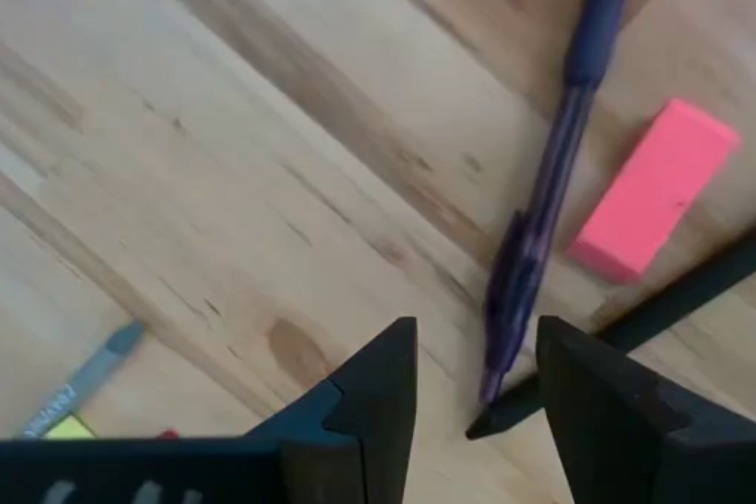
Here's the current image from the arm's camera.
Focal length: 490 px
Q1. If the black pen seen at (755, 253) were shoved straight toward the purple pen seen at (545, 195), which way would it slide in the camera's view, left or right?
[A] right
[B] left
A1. B

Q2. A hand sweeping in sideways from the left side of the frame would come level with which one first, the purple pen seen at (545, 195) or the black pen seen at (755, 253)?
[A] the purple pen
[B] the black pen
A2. A

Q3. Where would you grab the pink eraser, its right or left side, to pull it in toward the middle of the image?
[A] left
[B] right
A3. A

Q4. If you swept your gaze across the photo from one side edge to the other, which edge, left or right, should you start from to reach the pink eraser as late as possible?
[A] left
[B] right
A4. A

